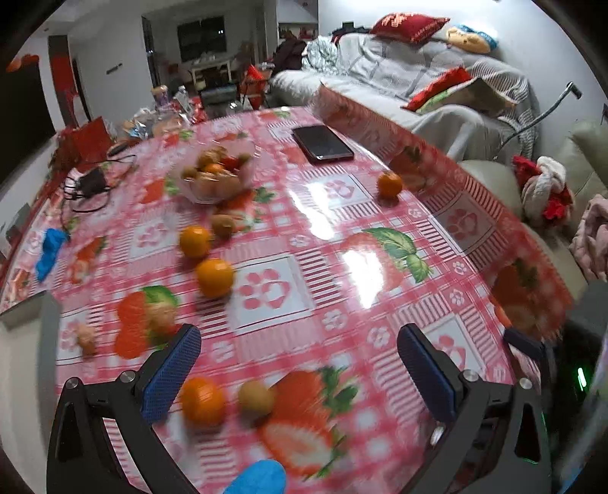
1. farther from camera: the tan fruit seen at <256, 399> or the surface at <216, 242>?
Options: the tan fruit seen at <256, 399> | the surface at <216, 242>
the surface at <216, 242>
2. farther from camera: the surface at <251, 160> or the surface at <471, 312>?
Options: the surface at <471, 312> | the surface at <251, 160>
the surface at <251, 160>
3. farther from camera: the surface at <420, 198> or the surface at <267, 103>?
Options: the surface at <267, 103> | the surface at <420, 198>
the surface at <267, 103>
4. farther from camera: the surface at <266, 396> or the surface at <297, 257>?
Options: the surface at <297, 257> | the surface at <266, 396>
the surface at <297, 257>
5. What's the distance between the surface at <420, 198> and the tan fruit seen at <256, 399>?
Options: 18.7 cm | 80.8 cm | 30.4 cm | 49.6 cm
30.4 cm
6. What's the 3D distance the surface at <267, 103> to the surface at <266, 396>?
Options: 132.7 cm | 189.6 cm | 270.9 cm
270.9 cm
